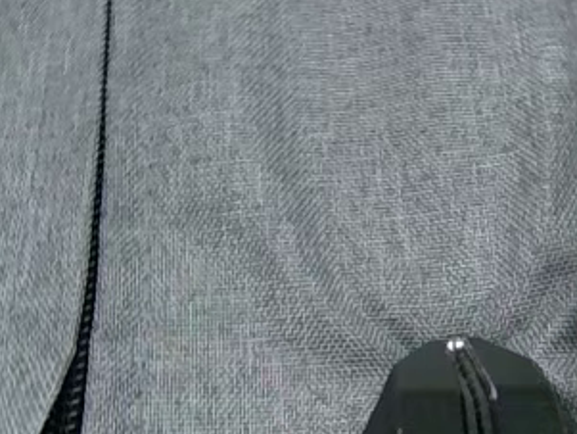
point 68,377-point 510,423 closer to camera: point 510,423
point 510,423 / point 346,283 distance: 3.9 cm
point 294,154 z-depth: 11.5 cm
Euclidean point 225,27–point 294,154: 2.8 cm
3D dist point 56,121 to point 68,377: 4.3 cm
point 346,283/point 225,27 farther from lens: point 225,27
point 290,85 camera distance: 12.2 cm
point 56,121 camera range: 12.1 cm
